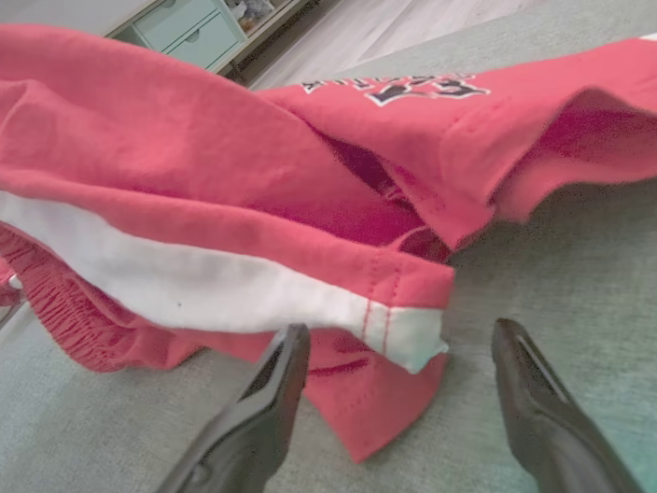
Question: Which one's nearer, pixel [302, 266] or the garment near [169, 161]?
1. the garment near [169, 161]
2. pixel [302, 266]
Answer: 2

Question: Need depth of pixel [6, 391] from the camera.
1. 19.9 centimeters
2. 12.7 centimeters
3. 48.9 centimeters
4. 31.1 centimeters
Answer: 4

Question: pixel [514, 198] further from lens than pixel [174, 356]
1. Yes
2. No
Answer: 2

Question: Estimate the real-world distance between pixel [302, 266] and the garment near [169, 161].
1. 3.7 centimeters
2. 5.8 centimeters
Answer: 2

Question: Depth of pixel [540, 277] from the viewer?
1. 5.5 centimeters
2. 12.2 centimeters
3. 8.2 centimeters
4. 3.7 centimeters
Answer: 2

